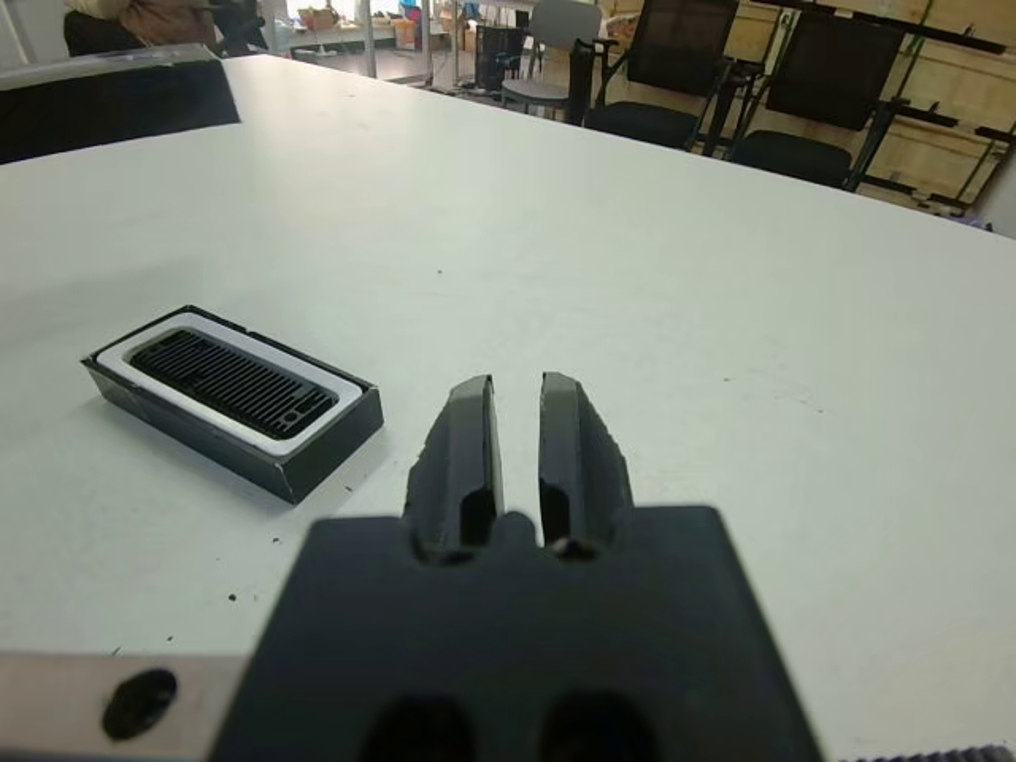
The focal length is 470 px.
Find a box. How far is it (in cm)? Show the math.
Location: (143, 372)
Endpoints: (199, 451), (263, 336)
Size in pixels = sqrt((263 - 199)^2 + (451 - 336)^2) = 132 px
Real size ≈ 5.3 cm
Depth = focal length * real size / size in pixels = 470 * 5.3 / 132 = 18.9 cm
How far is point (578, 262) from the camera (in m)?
0.328
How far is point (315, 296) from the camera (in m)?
0.269
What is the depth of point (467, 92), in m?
3.666
